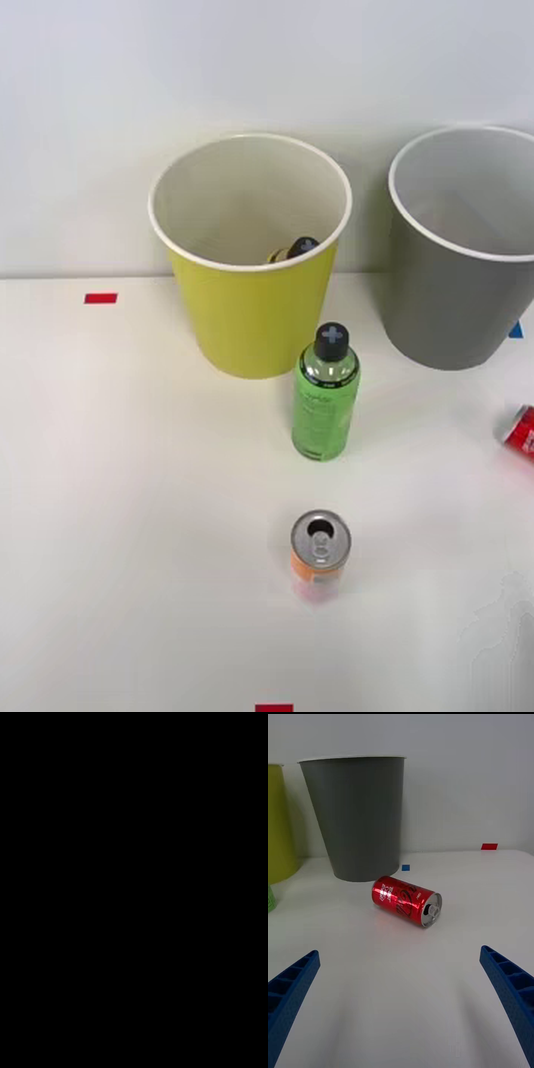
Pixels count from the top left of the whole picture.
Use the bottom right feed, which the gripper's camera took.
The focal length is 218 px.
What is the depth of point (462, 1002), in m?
0.215
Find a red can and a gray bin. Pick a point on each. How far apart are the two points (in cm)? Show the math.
Red can: pixel (406, 900), depth ≈ 31.3 cm
Gray bin: pixel (357, 817), depth ≈ 39.1 cm
Offset across the image ≈ 17.1 cm
Depth offset = 39.1 − 31.3 = 7.8 cm
Distance = √(offset across the image² + depth offset²) = √(17.1² + 7.8²) = 18.8 cm
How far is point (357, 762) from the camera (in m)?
0.340
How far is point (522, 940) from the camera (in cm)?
28.9
